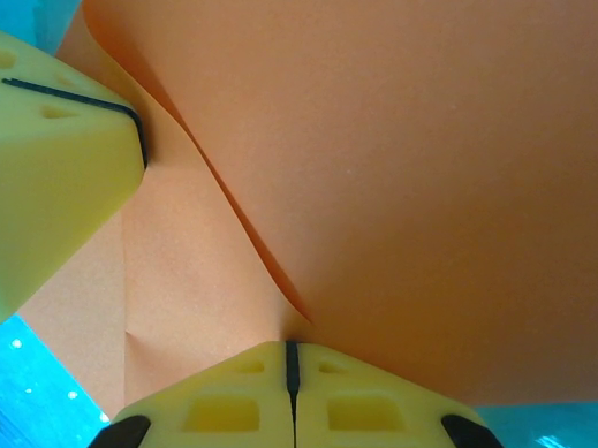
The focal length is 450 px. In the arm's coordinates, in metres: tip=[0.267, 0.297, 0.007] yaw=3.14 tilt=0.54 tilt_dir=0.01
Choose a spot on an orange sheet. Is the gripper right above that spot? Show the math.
Orange sheet: at (402, 115)
Where the gripper would land: (300, 361)
Offset right in the picture: about 0.017 m
Offset up in the picture: about 0.056 m
Picture right, in the arm's axes = (cos(yaw), sin(yaw)) = (cos(3.14), sin(3.14)) = (-1.000, 0.002)
Picture up, in the arm's axes = (-sin(yaw), cos(yaw)) = (-0.002, -1.000)
Move = offset right * picture right + offset up * picture up = 0.017 * (-1.000, 0.002) + 0.056 * (-0.002, -1.000) = (-0.017, -0.056) m
New position = tip + move = (0.267, 0.297) + (-0.017, -0.056) = (0.250, 0.241) m
Distance to move = sqrt((-0.017)^2 + (-0.056)^2) = 0.059 m
Lined up (within 0.02 m)? 0.059 >= 0.02, so no
